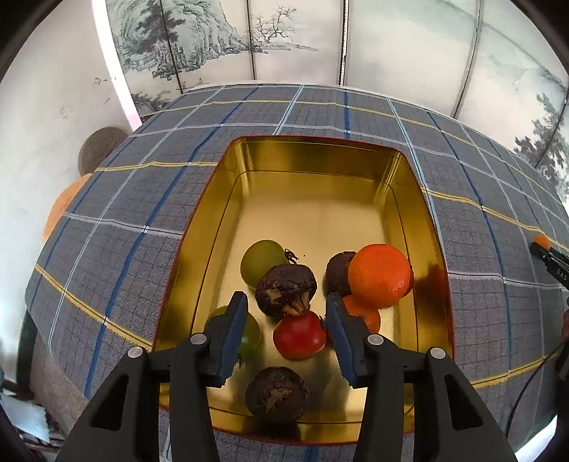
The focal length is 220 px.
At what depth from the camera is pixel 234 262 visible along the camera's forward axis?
0.179 m

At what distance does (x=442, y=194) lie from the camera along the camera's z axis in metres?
0.220

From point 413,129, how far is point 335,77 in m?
0.562

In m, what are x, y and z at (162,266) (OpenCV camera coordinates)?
(-0.114, 0.024, 0.180)

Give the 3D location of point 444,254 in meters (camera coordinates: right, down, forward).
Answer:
(0.159, 0.014, 0.176)

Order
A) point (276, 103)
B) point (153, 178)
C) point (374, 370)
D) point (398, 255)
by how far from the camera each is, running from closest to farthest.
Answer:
point (374, 370), point (398, 255), point (153, 178), point (276, 103)

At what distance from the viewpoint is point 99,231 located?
20.6cm

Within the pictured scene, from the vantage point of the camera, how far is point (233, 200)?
0.214m

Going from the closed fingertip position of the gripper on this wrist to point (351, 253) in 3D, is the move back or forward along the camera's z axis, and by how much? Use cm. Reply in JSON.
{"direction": "forward", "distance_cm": 2.8}

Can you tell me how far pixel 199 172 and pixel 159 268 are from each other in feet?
0.433

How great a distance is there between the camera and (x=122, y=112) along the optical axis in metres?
1.066

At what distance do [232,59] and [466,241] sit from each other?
3.971 ft

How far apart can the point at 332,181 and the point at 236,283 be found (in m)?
0.145

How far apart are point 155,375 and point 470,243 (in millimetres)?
286

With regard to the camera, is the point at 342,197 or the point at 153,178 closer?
the point at 342,197

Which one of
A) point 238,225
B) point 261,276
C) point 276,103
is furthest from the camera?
point 276,103

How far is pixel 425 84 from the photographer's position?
1.762 ft

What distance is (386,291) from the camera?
11.4cm

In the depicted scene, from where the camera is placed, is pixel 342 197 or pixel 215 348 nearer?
pixel 215 348

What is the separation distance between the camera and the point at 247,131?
298 mm

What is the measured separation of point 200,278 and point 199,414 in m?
0.130

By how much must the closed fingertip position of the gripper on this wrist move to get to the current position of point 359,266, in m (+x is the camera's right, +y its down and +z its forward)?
(0.044, -0.020, -0.008)

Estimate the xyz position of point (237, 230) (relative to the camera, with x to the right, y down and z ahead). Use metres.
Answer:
(-0.043, -0.009, 0.196)

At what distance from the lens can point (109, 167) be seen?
0.286m

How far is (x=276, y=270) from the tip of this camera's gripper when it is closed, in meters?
0.017

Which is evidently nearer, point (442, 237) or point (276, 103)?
point (442, 237)

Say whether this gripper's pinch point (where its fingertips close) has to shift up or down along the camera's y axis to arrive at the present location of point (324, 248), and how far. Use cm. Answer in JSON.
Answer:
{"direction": "up", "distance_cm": 2.8}
